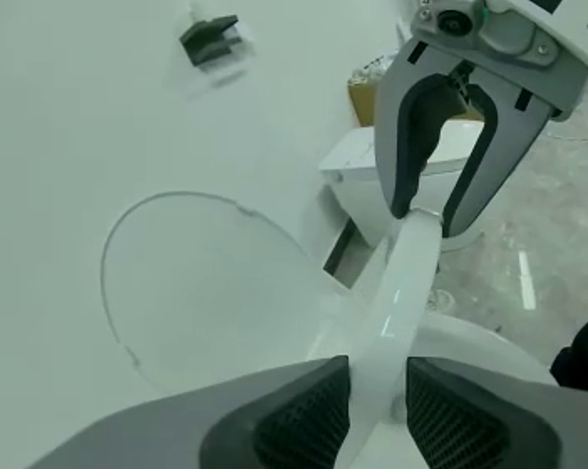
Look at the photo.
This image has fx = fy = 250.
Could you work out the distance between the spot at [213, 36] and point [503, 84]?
86.7 centimeters
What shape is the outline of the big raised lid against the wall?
A rounded oval
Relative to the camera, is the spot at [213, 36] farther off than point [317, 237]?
Nope
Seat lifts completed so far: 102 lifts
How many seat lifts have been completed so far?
So far, 102 lifts have been completed.
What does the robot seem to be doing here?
Moving a toilet seat
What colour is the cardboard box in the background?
The cardboard box is brown.
